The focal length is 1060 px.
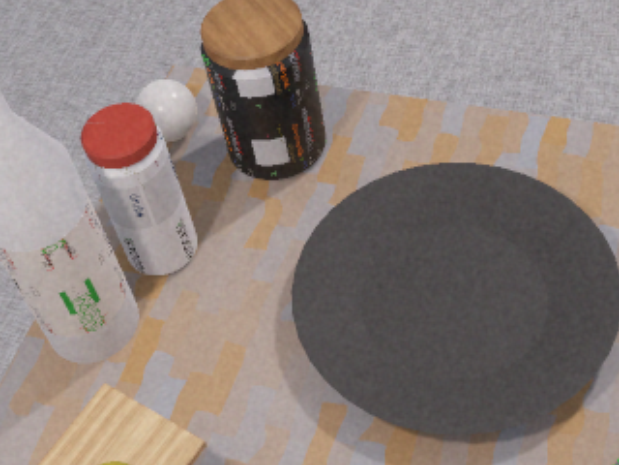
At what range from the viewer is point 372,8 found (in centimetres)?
216.6

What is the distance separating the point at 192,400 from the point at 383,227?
8.26 inches

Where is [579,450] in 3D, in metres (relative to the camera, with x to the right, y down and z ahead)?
(0.187, 0.151, 0.746)

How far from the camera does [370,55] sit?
2.084 metres

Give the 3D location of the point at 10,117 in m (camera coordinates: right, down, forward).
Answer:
(-0.191, -0.073, 0.669)

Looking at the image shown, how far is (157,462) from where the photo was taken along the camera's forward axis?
0.670 metres

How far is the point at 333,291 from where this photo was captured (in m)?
0.838

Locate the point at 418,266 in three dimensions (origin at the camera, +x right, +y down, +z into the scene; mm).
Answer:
(87, 27, 851)

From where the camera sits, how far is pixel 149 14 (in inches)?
88.42

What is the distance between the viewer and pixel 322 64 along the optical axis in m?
2.085

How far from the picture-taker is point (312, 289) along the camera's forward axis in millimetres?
834

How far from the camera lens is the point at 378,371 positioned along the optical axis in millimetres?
793

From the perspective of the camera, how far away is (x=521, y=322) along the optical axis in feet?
2.653
